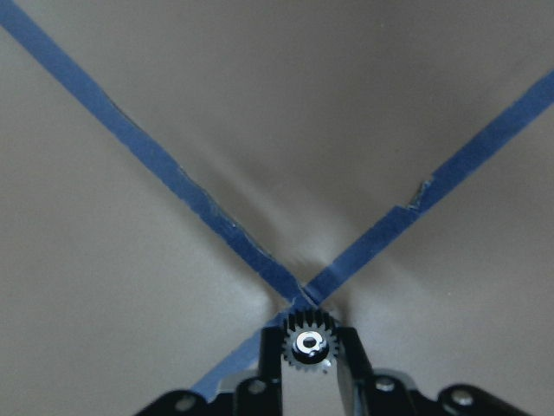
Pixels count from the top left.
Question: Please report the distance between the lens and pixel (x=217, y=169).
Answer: I'd say 156 mm.

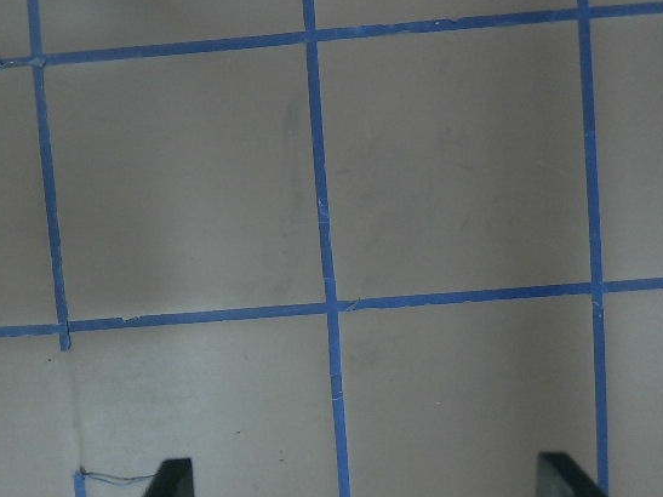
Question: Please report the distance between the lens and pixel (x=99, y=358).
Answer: I'd say 508 mm.

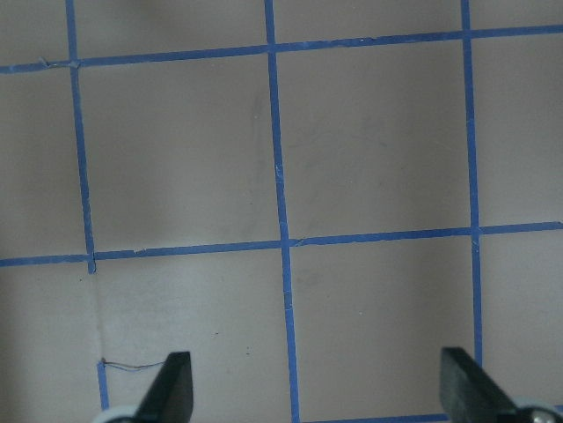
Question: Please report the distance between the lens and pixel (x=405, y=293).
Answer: I'd say 516 mm.

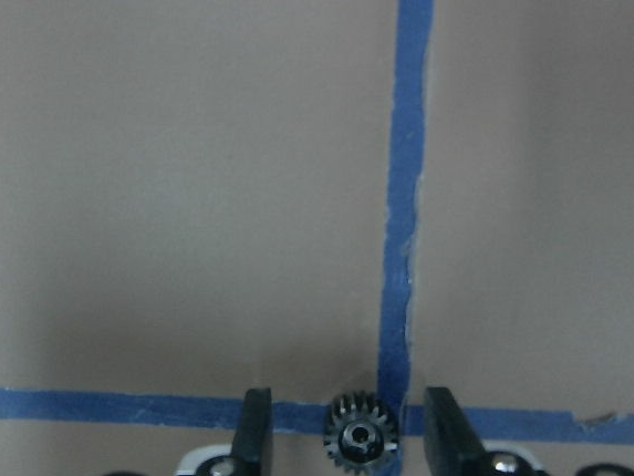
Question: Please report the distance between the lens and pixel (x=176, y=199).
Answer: I'd say 153 mm.

